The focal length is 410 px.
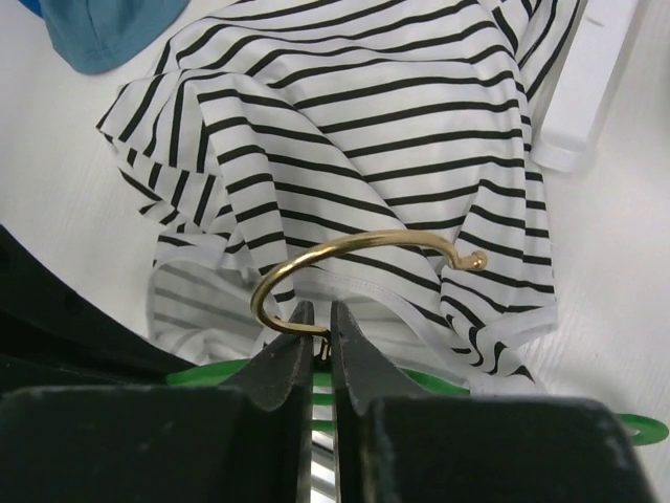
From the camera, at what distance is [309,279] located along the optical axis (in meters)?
0.293

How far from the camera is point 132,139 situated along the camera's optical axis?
28.1 centimetres

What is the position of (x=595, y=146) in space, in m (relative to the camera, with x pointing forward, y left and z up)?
(0.273, -0.175, 0.073)

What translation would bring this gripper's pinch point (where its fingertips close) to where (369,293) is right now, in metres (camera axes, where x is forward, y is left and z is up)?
(0.135, -0.027, -0.007)

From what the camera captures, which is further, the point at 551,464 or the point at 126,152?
the point at 126,152

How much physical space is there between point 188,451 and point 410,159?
260 millimetres

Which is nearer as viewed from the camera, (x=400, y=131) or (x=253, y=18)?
(x=400, y=131)

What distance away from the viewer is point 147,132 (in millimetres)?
278

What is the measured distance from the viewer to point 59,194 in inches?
13.91

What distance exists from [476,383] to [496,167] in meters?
0.141

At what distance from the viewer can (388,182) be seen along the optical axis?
278 millimetres

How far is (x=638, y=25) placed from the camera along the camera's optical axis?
0.271 meters

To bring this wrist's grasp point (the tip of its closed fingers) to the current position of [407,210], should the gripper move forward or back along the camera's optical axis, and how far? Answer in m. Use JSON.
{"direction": "forward", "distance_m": 0.126}

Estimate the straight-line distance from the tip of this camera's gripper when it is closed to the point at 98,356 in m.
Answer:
0.088

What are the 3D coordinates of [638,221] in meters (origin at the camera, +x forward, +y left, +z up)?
(0.266, -0.199, 0.022)

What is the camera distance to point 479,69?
273mm

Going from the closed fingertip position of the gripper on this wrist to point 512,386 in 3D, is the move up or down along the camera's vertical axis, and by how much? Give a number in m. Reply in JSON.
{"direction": "down", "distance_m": 0.062}

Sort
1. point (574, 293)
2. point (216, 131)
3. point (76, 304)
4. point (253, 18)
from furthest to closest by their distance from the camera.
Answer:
point (253, 18), point (574, 293), point (216, 131), point (76, 304)

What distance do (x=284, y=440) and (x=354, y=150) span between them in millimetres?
247

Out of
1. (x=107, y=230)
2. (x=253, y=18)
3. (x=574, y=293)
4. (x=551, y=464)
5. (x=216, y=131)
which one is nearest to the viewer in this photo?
(x=551, y=464)

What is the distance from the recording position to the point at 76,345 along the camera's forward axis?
14.5cm

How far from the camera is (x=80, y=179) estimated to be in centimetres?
35.0

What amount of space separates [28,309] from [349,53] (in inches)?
9.39

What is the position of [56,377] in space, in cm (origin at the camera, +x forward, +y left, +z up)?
(13.5, 9.3, -4.1)

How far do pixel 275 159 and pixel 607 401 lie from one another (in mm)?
272

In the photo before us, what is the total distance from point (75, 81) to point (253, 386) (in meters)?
0.393

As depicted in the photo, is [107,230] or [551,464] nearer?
[551,464]
